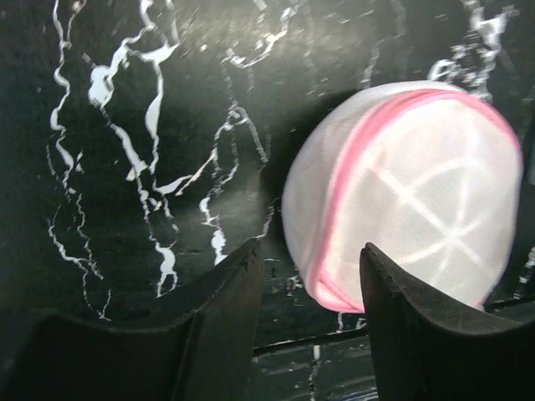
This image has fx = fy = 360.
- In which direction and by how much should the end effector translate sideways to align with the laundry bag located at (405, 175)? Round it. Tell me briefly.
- 5 cm to the right, approximately.
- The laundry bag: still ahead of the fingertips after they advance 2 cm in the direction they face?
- yes
